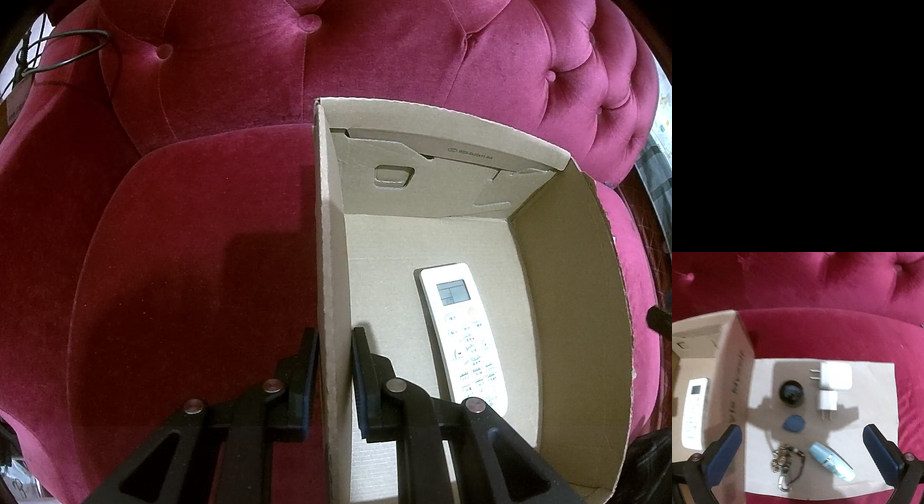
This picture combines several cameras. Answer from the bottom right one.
Q1. I want to know how far the spot at pixel (917, 309) is from the camera.
A1. 11.3 inches

Q2. I want the depth gap: how far behind the spot at pixel (900, 381) is the spot at pixel (808, 322)?
A2. 2.5 inches

Q3. Could you work out the distance between the spot at pixel (808, 322) and the remote located at (694, 408)?
A3. 11.5 inches

Q4. How far is the spot at pixel (919, 337) to the spot at pixel (900, 381)?
A4. 7.3 inches

Q5. how far is it the spot at pixel (750, 336) to the spot at pixel (917, 309)
A5. 18.0 inches

